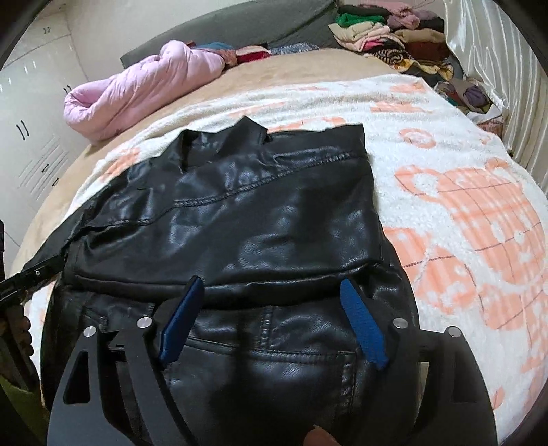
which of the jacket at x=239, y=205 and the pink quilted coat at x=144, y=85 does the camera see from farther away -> The pink quilted coat
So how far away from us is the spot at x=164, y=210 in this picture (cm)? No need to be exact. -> Around 21 centimetres
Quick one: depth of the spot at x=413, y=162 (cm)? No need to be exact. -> Around 22 centimetres
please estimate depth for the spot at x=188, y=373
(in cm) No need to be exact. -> Around 11 centimetres
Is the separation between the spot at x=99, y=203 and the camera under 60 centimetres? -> Yes
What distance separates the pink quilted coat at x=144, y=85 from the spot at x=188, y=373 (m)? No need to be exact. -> Around 1.05 metres
